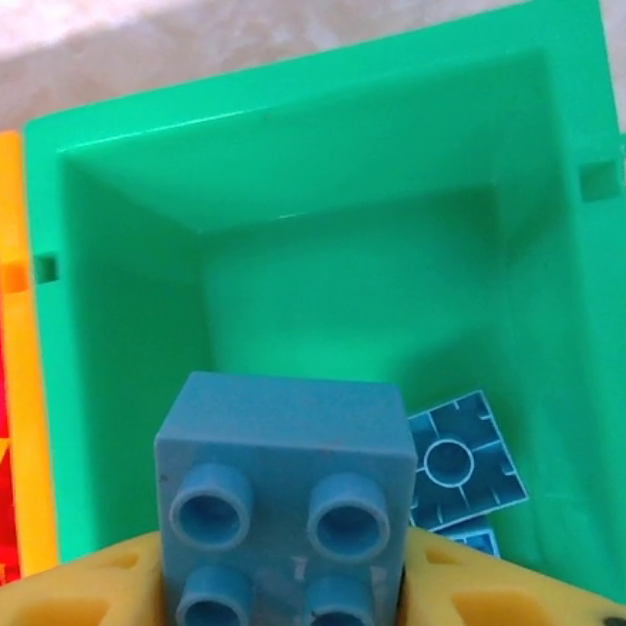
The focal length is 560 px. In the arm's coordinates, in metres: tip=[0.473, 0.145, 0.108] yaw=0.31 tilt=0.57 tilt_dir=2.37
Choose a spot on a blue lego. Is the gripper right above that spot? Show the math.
Blue lego: pixel (285, 498)
Where the gripper would land: (281, 558)
Offset right in the image: about 0.008 m
Offset up in the image: about 0.016 m
Image right, in the arm's axes = (cos(yaw), sin(yaw)) = (cos(0.31), sin(0.31)) = (0.952, 0.305)
Image up, in the arm's axes = (-sin(yaw), cos(yaw)) = (-0.305, 0.952)
Move = offset right * image right + offset up * image up = 0.008 * (0.952, 0.305) + 0.016 * (-0.305, 0.952) = (0.003, 0.018) m
New position = tip + move = (0.473, 0.145) + (0.003, 0.018) = (0.476, 0.163) m
Length of the move = sqrt(0.003^2 + 0.018^2) = 0.018 m
Lined up (within 0.02 m)? 0.018 < 0.02, so yes
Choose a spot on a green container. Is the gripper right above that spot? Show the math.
Green container: pixel (320, 157)
Where the gripper would land: (281, 558)
Offset right in the image: about -0.002 m
Offset up in the image: about 0.086 m
Image right, in the arm's axes = (cos(yaw), sin(yaw)) = (cos(0.31), sin(0.31)) = (0.952, 0.305)
Image up, in the arm's axes = (-sin(yaw), cos(yaw)) = (-0.305, 0.952)
Move = offset right * image right + offset up * image up = -0.002 * (0.952, 0.305) + 0.086 * (-0.305, 0.952) = (-0.028, 0.081) m
New position = tip + move = (0.473, 0.145) + (-0.028, 0.081) = (0.445, 0.226) m
Length of the move = sqrt((-0.028)^2 + 0.081^2) = 0.086 m
Lined up (within 0.02 m)? 0.086 >= 0.02, so no
